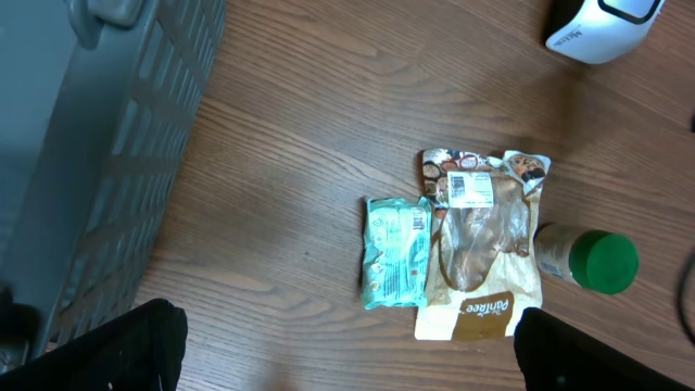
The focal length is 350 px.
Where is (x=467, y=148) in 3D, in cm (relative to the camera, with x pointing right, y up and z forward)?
(14.1, 5.8, 41.9)

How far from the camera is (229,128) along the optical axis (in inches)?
14.37

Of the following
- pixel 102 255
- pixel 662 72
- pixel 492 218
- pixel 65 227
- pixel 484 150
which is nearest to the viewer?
pixel 65 227

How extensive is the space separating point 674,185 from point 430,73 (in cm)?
38.7

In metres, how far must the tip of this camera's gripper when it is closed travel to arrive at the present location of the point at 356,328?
0.332

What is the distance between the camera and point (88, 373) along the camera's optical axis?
64 mm

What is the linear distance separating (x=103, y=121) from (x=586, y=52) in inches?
19.55

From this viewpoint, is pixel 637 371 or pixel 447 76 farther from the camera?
pixel 447 76

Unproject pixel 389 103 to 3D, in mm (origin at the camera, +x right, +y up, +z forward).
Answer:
(46, 105, 397)

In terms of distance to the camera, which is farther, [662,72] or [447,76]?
[662,72]

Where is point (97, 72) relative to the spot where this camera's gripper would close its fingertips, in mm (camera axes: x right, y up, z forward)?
(-93, 80, 36)

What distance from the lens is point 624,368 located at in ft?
0.205

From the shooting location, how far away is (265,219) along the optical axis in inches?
14.87

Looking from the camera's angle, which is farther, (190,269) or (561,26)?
(561,26)

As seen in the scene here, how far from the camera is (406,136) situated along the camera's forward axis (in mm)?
403

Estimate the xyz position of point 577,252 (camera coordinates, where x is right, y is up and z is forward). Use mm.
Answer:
(247, -60, 378)

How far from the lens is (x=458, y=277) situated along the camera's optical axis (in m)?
0.393

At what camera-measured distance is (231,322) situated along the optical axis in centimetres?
37.7

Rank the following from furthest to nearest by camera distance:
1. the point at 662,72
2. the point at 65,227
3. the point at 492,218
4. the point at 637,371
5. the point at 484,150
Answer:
the point at 662,72 → the point at 484,150 → the point at 492,218 → the point at 65,227 → the point at 637,371

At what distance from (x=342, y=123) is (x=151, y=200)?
20.7 centimetres

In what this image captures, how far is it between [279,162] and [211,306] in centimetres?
16.9

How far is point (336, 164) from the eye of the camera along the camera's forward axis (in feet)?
1.277

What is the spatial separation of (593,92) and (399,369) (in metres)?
0.426

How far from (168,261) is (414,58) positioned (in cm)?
34.5

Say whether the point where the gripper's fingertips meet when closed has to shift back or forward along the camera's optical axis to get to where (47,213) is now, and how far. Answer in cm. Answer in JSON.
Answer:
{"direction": "forward", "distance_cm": 3.7}

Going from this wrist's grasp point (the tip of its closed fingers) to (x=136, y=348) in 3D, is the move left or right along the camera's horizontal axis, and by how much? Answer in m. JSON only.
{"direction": "left", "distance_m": 0.047}

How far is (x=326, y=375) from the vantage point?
402mm
